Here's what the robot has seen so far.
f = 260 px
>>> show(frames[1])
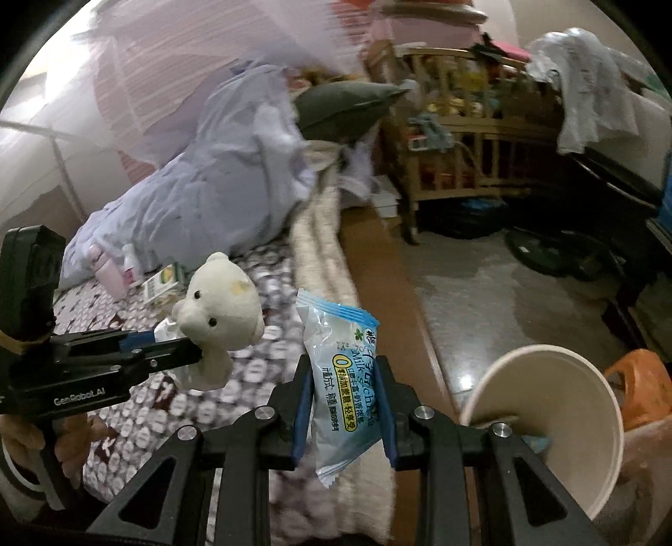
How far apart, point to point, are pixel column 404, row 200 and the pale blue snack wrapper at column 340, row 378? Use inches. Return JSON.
{"answer_in": 41.3}

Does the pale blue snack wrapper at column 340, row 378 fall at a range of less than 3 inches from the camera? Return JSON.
{"answer": false}

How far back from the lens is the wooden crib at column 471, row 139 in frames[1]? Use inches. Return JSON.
{"answer_in": 29.6}

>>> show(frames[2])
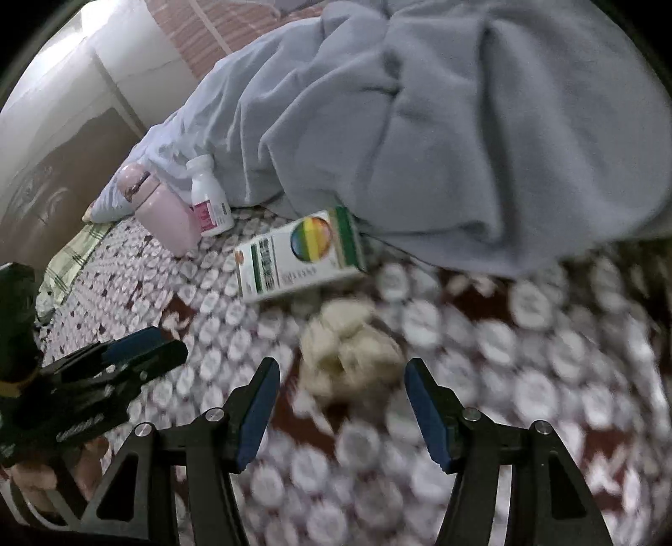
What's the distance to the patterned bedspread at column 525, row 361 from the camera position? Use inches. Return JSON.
{"answer_in": 4.4}

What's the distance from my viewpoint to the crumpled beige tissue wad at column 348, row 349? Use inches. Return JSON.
{"answer_in": 4.6}

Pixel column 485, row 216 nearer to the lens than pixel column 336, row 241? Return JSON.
{"answer": true}

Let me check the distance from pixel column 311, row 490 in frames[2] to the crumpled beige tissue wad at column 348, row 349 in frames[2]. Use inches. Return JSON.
{"answer_in": 3.7}

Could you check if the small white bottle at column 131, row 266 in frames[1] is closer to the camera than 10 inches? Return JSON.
{"answer": false}

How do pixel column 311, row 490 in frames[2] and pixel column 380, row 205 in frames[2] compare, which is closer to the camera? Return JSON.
{"answer": "pixel column 311, row 490 in frames[2]"}

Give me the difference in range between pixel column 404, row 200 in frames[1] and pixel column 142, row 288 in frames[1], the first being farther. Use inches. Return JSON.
{"answer_in": 20.1}

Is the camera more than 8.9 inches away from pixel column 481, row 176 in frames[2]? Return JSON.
{"answer": false}

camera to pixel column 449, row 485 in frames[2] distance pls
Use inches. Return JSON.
{"answer_in": 3.9}

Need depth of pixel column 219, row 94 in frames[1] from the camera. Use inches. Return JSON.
{"answer_in": 12.4}

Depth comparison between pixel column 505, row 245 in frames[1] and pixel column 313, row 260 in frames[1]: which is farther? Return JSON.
{"answer": "pixel column 505, row 245 in frames[1]"}

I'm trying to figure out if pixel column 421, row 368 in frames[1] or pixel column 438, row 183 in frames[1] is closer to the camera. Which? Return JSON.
{"answer": "pixel column 421, row 368 in frames[1]"}

